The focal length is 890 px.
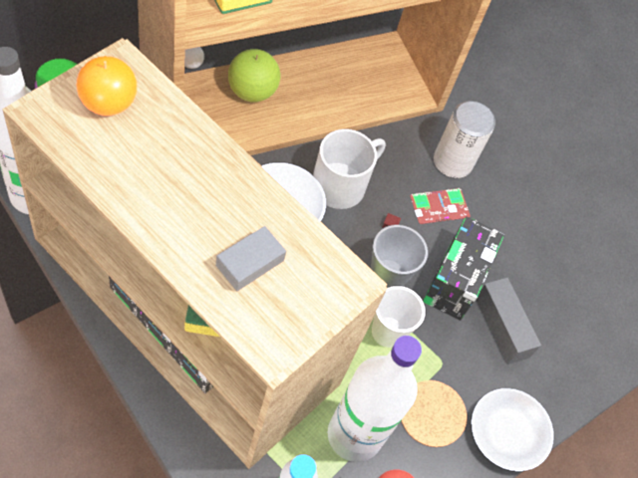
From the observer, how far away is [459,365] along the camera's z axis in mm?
1276

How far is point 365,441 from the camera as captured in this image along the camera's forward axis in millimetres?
1107

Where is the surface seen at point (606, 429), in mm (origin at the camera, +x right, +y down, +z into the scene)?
(695, 461, 2162)

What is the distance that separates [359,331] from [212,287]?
0.626 ft

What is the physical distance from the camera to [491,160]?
146.7cm

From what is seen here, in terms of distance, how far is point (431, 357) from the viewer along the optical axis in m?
1.276

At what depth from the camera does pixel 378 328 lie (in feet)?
4.043

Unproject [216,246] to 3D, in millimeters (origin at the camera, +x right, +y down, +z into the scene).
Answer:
(-111, 8, 969)

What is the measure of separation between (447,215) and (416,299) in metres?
0.215

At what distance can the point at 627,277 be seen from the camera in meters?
1.394

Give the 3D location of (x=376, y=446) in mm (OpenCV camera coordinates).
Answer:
(73, 263, 1133)

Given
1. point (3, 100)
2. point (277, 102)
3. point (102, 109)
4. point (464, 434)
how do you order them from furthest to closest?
1. point (277, 102)
2. point (464, 434)
3. point (3, 100)
4. point (102, 109)

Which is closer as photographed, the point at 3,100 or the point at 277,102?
the point at 3,100

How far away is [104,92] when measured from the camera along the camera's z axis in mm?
984

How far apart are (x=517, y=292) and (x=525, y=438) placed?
228 mm

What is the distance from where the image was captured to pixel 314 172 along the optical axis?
1365 millimetres

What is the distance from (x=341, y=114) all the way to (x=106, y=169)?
54.5 cm

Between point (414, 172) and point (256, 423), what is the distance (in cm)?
55.9

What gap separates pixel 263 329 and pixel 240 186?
176 millimetres

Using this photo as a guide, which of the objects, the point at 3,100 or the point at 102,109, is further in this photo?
the point at 3,100

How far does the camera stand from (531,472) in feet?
6.826

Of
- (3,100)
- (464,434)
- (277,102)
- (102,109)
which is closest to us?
(102,109)
